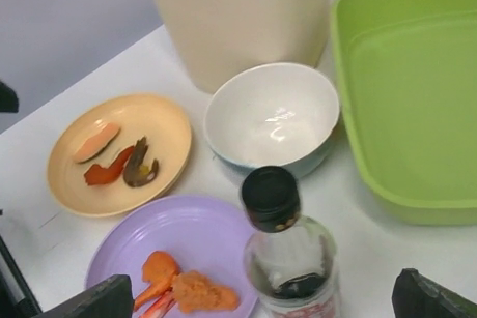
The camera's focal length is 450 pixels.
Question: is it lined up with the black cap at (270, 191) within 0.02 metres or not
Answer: no

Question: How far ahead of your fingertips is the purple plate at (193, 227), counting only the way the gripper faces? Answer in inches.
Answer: about 9.8 inches

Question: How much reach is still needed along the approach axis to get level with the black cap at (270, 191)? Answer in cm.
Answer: about 8.1 centimetres

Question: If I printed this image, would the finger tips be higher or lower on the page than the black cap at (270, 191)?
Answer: lower

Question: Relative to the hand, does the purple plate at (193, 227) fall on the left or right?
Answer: left

